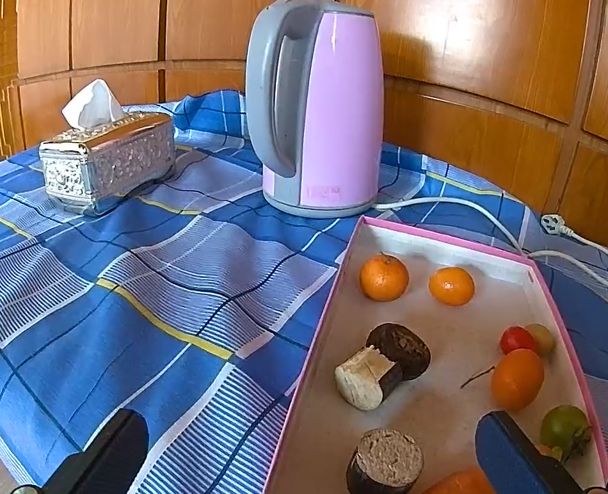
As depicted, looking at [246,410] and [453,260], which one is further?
[453,260]

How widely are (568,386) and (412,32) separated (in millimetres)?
513

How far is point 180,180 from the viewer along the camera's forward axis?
0.54 m

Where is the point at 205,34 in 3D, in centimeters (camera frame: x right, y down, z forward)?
(-18.7, -41.4, 66.3)

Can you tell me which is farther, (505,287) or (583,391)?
(505,287)

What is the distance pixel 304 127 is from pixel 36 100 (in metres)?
1.10

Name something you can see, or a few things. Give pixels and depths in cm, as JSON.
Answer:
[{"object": "pink-rimmed tray", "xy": [308, 420], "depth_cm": 20.3}, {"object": "pink electric kettle", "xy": [318, 107], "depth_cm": 38.9}, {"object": "silver tissue box", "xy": [108, 161], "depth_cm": 43.7}]

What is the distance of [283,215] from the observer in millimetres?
455

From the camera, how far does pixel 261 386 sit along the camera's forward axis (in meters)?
0.22

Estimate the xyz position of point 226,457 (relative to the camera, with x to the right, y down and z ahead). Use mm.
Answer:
(-41, 109, 182)

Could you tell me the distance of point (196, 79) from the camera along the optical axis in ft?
2.36

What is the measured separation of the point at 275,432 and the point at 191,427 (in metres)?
0.05

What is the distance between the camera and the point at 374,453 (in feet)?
0.53

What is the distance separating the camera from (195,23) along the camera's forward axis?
0.66 metres

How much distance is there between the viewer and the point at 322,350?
0.24 m

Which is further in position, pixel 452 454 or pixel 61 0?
pixel 61 0

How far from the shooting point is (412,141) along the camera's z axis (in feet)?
1.92

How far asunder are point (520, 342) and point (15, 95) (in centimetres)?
153.7
